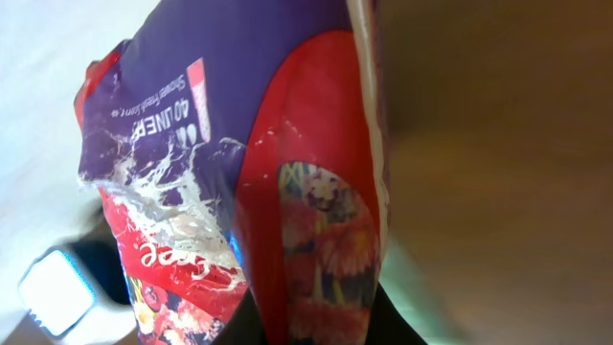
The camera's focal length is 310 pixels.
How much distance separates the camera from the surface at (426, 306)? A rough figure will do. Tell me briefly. Depth: 8 inches.
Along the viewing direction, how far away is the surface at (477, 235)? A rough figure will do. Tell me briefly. 8 inches or so.
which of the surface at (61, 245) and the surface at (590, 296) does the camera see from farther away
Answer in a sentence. The surface at (61, 245) sits farther back.
